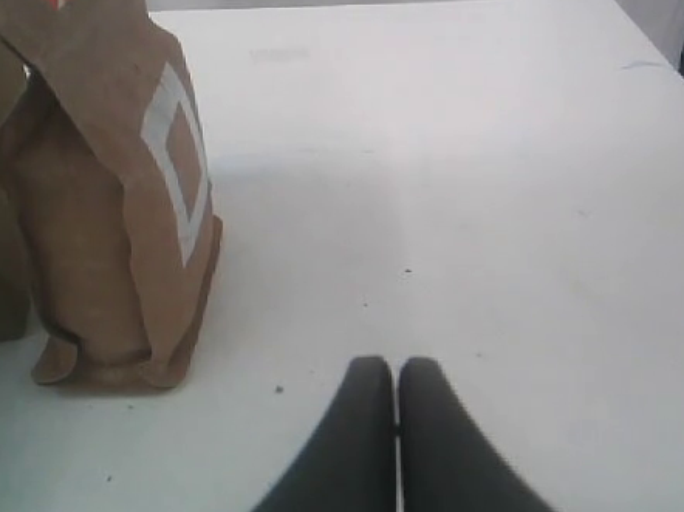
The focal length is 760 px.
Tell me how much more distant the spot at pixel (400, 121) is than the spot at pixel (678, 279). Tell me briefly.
14.3 cm.
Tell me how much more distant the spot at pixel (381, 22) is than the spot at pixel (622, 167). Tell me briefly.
20.5 cm.
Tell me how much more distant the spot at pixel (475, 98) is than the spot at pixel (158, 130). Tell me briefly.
24.4 cm.
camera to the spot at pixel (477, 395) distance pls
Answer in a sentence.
It's roughly 33.6 cm from the lens.
